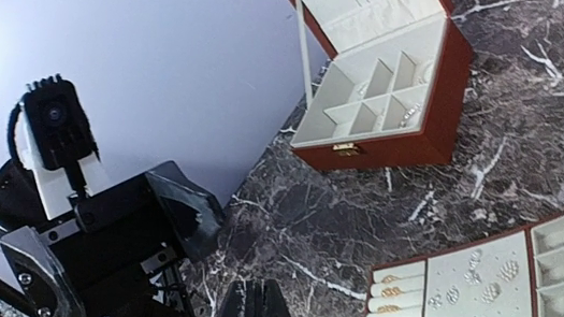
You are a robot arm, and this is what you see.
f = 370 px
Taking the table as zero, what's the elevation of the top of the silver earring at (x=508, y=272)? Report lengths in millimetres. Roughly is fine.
25 mm
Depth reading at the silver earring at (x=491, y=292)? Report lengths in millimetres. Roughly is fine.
202 mm
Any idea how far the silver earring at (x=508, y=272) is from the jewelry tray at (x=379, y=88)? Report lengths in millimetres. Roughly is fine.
337 mm
